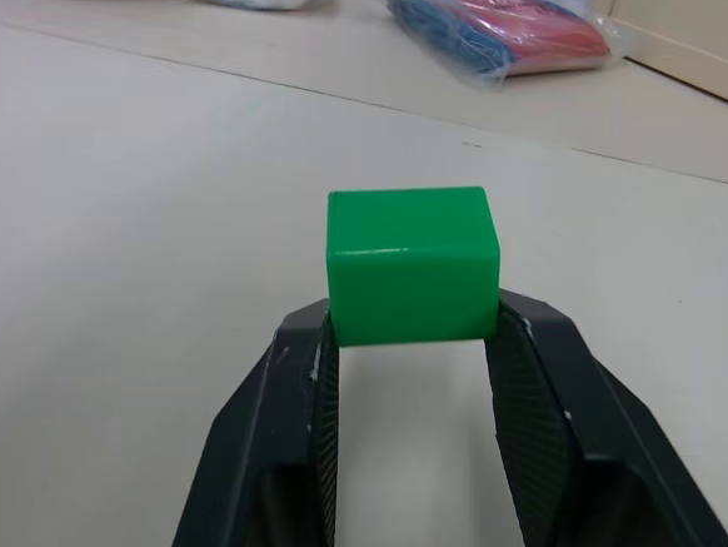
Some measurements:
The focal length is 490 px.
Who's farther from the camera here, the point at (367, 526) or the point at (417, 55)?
The point at (417, 55) is further away.

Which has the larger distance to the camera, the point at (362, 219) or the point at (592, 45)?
The point at (592, 45) is farther.

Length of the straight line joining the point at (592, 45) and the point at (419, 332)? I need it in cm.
About 38.1 centimeters apart.

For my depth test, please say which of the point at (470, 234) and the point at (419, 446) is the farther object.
The point at (419, 446) is more distant.

